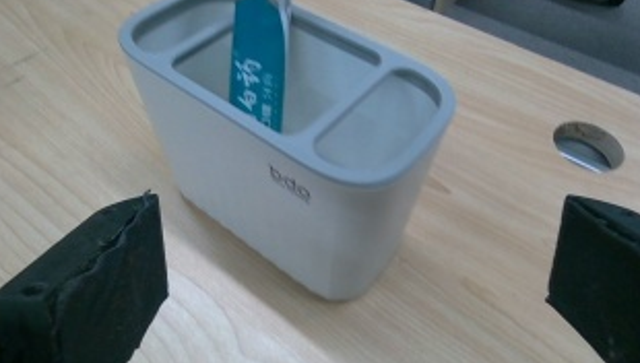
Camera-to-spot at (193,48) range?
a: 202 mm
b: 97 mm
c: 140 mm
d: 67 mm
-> a
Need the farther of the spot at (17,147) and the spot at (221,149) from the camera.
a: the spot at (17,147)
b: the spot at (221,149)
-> a
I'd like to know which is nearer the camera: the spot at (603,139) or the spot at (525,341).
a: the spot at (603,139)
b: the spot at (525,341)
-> b
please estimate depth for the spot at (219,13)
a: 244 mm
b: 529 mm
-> a
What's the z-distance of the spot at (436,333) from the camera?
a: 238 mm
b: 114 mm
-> a
